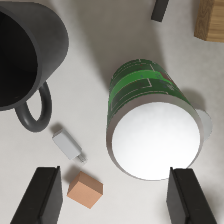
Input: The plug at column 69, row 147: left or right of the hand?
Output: left
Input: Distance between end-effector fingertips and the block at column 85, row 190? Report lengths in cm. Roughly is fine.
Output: 19 centimeters
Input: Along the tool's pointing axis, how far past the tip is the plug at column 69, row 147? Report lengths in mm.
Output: 151 millimeters
